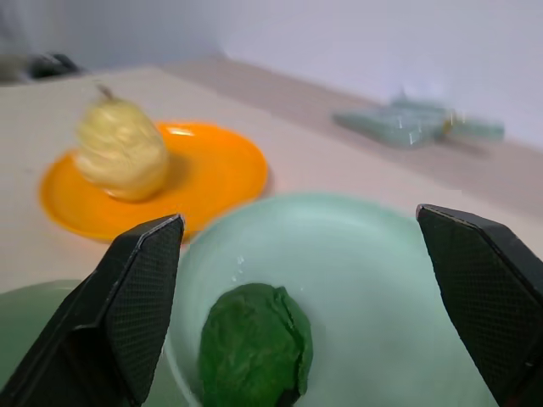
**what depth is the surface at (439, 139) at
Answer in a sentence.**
The picture puts the surface at (439, 139) at a depth of 44.1 cm.

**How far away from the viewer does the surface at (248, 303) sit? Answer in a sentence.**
The surface at (248, 303) appears at a camera distance of 15.1 cm.

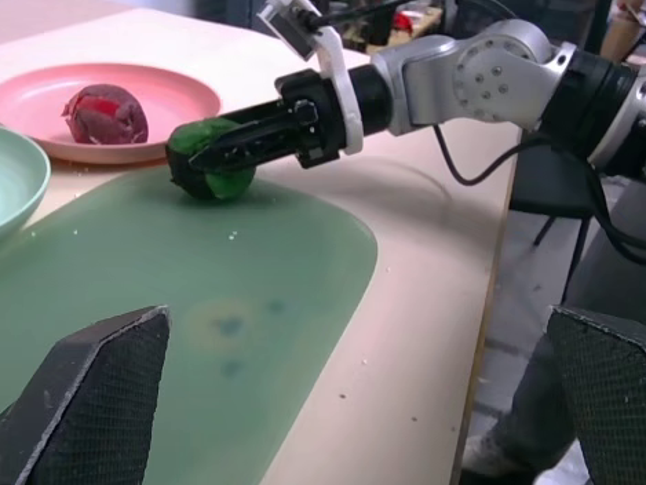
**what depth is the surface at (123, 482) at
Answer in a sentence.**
The picture puts the surface at (123, 482) at a depth of 7.5 cm.

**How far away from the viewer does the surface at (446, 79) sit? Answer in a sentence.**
The surface at (446, 79) appears at a camera distance of 37.4 cm.

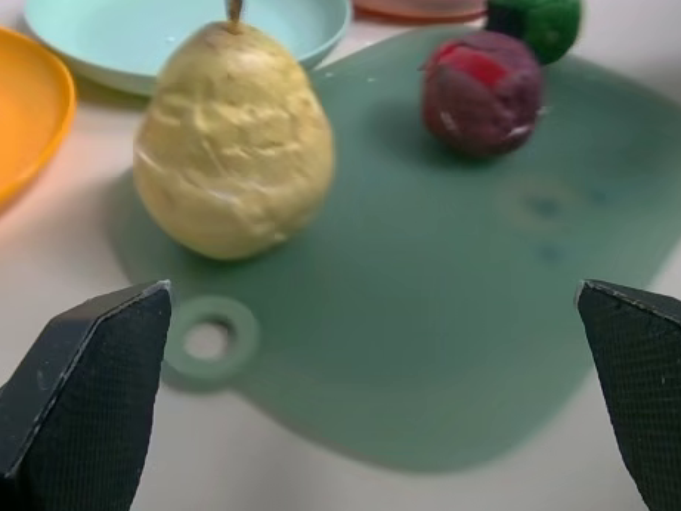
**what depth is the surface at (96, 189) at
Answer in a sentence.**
The picture puts the surface at (96, 189) at a depth of 25.0 cm.

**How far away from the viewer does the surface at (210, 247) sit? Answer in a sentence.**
The surface at (210, 247) appears at a camera distance of 20.4 cm.

